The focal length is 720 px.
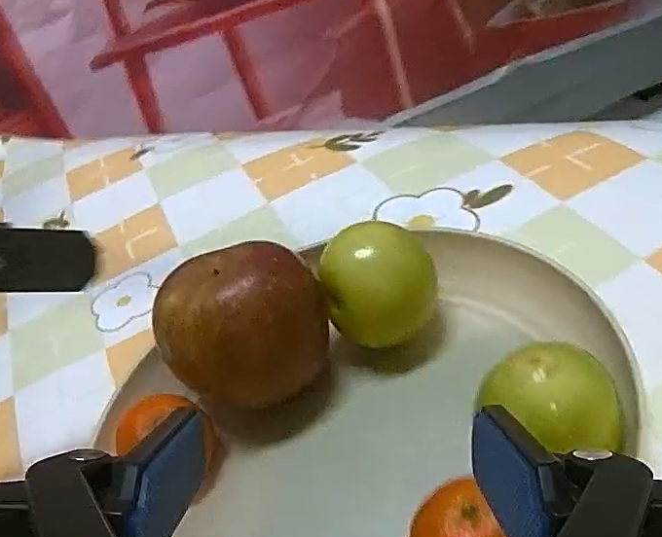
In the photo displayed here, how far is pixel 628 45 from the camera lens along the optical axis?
1.064m

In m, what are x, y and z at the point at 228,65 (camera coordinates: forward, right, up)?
(0.872, -0.128, 0.251)

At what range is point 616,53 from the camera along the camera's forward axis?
3.503 feet

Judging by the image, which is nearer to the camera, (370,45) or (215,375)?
(215,375)

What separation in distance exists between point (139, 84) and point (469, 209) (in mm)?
619

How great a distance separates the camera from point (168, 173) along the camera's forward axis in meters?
0.465

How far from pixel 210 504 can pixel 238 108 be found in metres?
0.719

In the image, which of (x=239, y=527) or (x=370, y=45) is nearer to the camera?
(x=239, y=527)

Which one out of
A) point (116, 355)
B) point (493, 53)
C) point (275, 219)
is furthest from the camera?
point (493, 53)

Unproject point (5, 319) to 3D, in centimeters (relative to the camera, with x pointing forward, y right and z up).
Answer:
(39.3, -18.9, -3.0)

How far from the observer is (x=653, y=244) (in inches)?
11.37

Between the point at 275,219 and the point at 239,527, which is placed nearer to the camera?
the point at 239,527

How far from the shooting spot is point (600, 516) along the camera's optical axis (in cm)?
8.0

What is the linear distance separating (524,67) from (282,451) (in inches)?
35.04

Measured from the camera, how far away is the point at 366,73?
3.077ft

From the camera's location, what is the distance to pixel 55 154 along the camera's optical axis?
0.554m

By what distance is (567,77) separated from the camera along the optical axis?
3.470ft

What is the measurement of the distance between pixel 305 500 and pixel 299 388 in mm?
43

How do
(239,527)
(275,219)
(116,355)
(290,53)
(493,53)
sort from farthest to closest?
(493,53) → (290,53) → (275,219) → (116,355) → (239,527)

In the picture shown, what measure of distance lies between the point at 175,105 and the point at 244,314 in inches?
27.09

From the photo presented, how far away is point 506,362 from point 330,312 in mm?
85

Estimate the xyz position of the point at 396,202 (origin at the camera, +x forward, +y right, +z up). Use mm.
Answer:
(366, 33, 33)

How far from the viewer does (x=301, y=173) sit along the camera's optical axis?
1.358 feet
